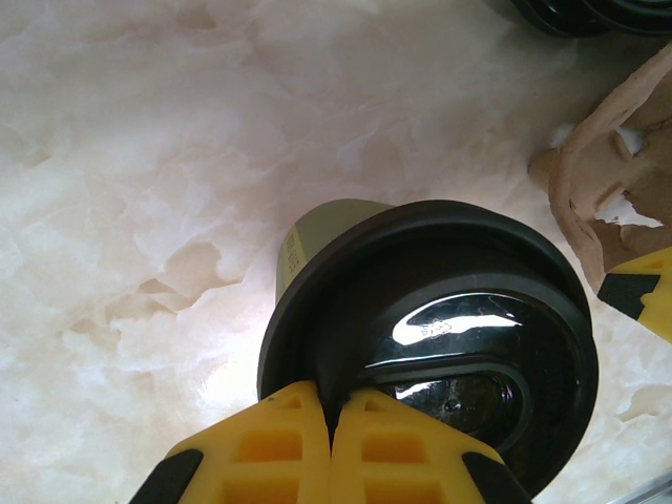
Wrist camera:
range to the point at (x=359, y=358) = 79 millimetres
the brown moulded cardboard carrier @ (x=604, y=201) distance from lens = 224 millimetres
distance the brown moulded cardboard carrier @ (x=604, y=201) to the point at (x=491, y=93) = 90 millimetres
